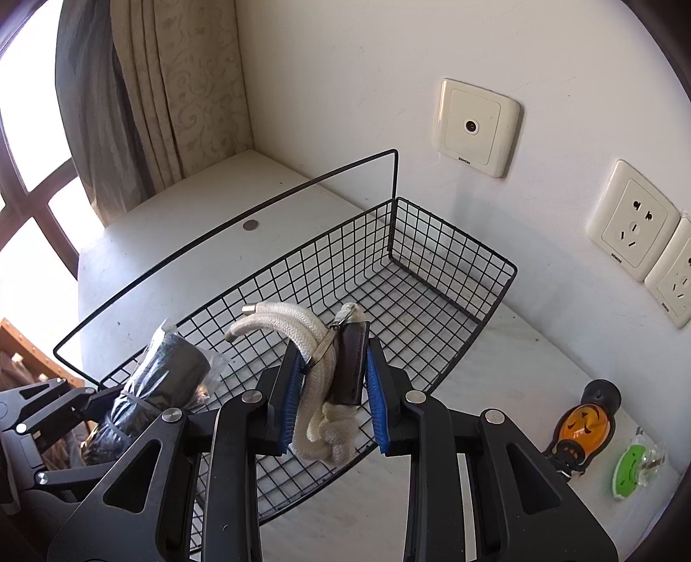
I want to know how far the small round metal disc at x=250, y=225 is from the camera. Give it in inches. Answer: Somewhere near 15.4 inches.
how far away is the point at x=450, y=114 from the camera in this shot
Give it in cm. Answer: Somewhere near 20.9 centimeters.
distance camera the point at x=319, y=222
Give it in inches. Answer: Depth: 15.2 inches.
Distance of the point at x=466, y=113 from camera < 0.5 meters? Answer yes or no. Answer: Yes
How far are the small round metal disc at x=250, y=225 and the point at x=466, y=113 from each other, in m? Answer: My estimate is 0.330 meters.
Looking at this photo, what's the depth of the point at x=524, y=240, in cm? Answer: About 22.4 centimeters.
